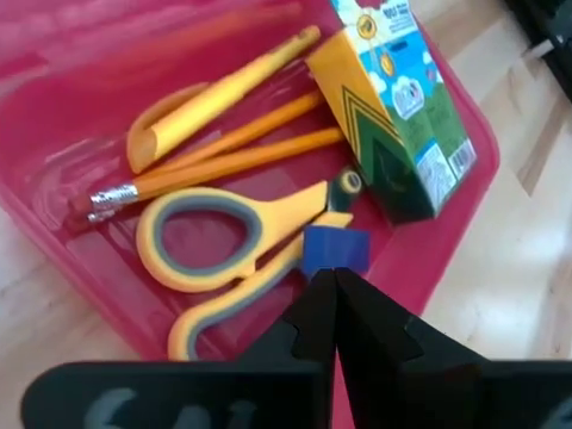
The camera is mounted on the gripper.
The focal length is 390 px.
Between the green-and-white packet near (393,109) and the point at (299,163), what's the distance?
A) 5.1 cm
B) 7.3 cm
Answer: A
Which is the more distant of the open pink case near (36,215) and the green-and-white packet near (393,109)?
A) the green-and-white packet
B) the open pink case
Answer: A
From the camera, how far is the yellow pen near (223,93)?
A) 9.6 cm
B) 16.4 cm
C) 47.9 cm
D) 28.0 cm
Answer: B
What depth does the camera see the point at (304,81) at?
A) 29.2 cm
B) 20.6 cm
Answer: B
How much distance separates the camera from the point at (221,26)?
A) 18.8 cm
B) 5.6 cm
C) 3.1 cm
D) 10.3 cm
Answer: A
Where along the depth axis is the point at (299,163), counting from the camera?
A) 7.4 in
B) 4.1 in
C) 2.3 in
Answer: A
